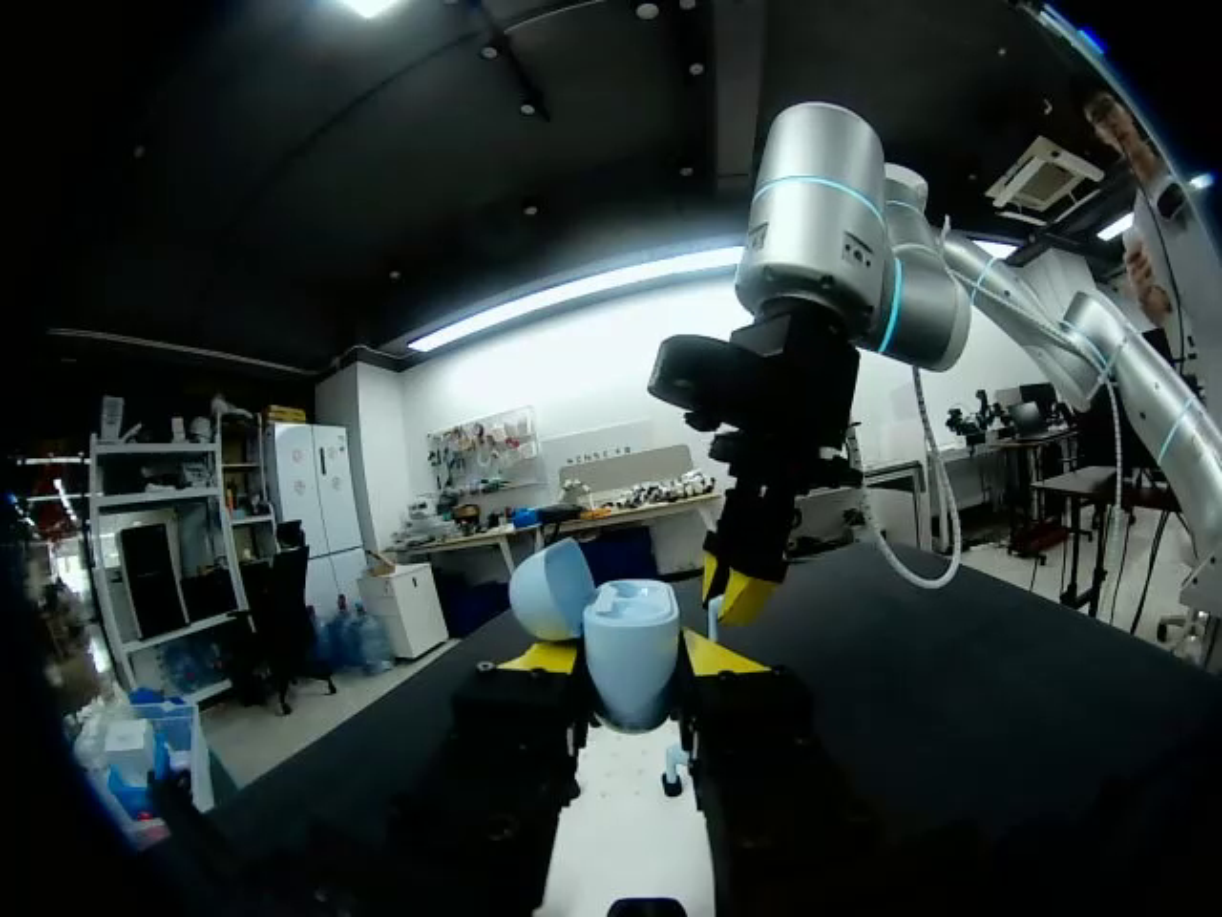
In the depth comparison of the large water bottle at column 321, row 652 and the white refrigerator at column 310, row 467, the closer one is the large water bottle.
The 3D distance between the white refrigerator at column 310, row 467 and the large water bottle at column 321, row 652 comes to 1468 millimeters.
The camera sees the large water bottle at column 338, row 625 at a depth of 2033 millimeters.
